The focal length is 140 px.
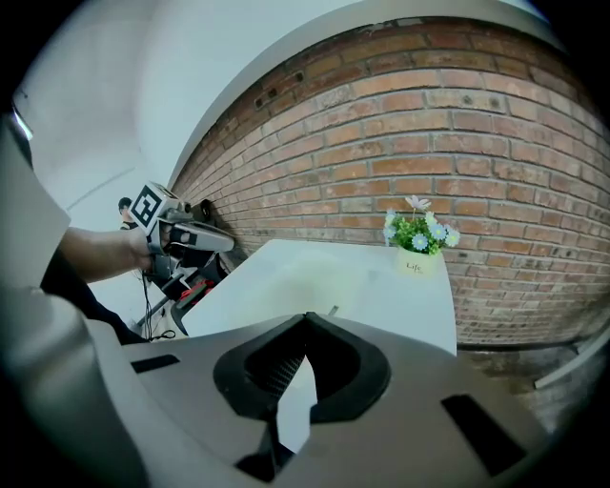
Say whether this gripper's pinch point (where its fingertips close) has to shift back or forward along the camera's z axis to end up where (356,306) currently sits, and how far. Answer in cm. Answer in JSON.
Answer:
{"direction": "forward", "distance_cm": 23.3}

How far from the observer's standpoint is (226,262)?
1.62m

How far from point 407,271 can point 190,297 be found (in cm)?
110.7

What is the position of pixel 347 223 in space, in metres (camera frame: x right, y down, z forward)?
(0.157, -0.080, 0.542)

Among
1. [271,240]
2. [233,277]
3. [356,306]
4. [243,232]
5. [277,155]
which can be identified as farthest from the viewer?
[243,232]

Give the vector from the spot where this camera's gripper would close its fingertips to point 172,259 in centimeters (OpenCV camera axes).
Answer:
(-22.4, -2.7, 8.9)

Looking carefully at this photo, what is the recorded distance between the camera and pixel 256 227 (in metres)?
0.87

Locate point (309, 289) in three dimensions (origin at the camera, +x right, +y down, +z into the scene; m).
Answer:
(0.009, 0.139, 0.438)

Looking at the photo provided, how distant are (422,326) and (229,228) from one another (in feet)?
4.09

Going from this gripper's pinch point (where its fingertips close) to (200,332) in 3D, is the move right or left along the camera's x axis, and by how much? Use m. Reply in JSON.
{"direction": "left", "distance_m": 0.348}

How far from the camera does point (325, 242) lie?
645 millimetres

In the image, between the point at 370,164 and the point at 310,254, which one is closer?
the point at 370,164

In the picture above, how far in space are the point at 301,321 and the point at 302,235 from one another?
2.022 ft

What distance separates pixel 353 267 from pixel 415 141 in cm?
41.8

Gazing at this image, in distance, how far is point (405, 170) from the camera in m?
0.34

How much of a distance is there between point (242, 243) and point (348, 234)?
0.85m

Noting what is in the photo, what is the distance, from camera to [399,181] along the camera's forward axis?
1.205ft

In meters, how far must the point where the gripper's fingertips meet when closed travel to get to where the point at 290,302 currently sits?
0.33

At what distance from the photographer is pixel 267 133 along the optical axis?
0.48 meters

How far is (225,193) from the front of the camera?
2.804 feet

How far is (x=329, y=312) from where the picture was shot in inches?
13.76

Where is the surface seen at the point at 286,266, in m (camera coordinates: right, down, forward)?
(-0.081, 0.089, 0.574)

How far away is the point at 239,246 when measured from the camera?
3.790 feet

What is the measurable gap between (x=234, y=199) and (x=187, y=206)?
677mm

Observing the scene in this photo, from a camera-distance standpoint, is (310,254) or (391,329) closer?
(391,329)

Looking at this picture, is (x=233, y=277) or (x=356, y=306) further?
(x=233, y=277)

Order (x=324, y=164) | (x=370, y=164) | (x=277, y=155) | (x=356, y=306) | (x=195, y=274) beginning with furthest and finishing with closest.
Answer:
1. (x=195, y=274)
2. (x=277, y=155)
3. (x=324, y=164)
4. (x=370, y=164)
5. (x=356, y=306)
